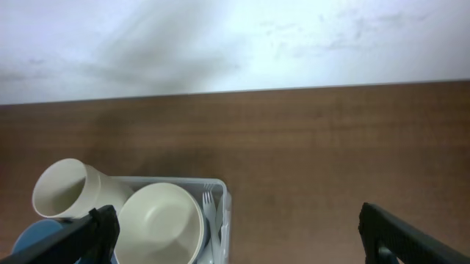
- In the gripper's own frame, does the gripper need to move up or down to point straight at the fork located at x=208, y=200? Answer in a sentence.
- Go down.
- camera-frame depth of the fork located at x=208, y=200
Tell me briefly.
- 19.8 in or so.
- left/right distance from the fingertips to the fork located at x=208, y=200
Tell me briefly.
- Should be 2.1 in to the left.
